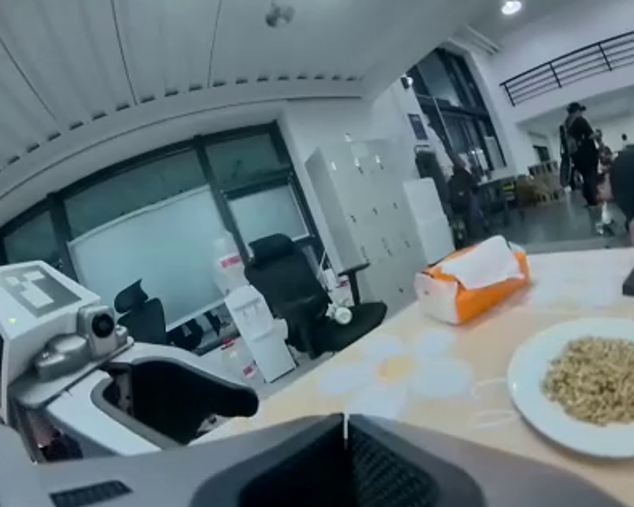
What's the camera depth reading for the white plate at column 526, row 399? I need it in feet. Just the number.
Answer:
0.4
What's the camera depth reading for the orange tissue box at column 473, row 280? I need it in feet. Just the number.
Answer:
0.9
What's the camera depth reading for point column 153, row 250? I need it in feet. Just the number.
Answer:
7.7
